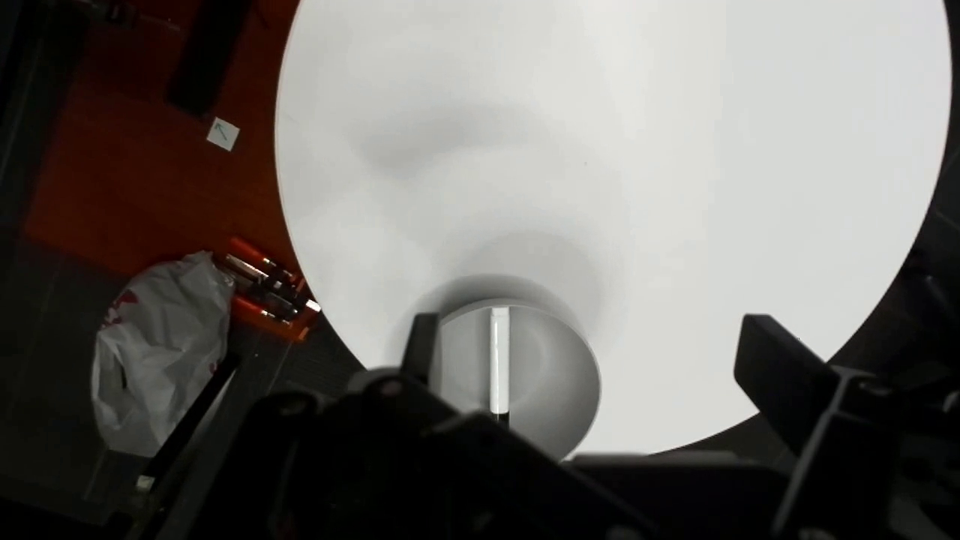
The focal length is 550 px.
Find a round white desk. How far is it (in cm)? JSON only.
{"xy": [750, 187], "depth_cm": 50.5}
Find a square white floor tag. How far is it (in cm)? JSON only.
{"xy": [222, 133], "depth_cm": 116.0}
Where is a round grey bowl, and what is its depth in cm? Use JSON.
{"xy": [555, 374], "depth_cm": 52.8}
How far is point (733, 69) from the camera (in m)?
0.47
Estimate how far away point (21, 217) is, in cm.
110.8
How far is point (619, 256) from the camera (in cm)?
51.2
